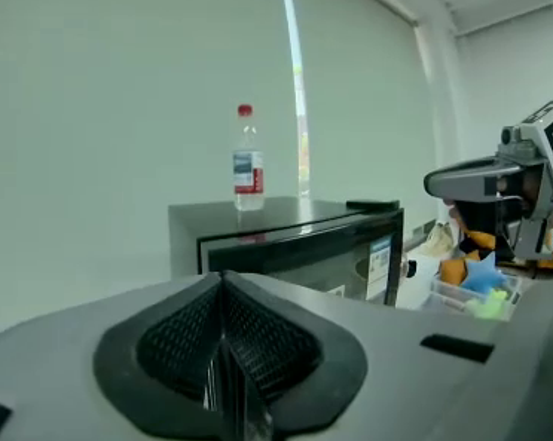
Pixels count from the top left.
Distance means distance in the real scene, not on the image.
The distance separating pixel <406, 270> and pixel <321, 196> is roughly 2.7 feet.
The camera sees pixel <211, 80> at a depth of 2.5 feet.
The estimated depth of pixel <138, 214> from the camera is 2.4 feet.
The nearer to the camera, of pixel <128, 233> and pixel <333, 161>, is pixel <128, 233>.
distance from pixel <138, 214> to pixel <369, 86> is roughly 5.1 feet
